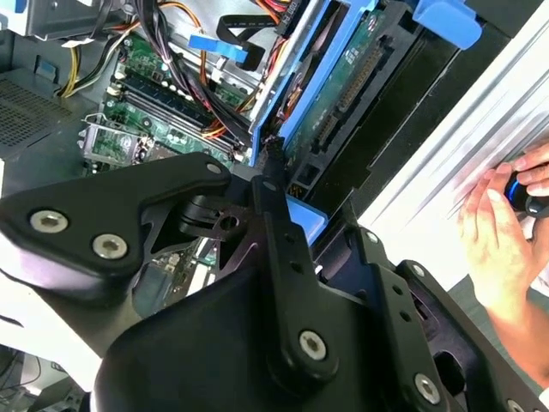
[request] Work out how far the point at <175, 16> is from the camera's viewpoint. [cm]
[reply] It's 34.2 centimetres away.
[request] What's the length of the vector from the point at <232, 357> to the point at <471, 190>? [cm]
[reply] I get 44.8 centimetres.
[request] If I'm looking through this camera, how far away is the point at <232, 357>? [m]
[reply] 0.061 metres, roughly.
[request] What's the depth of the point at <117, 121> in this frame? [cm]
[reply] Depth: 38.9 centimetres.
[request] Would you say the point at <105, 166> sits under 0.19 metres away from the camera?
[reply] no
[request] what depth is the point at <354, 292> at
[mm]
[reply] That's 104 millimetres.
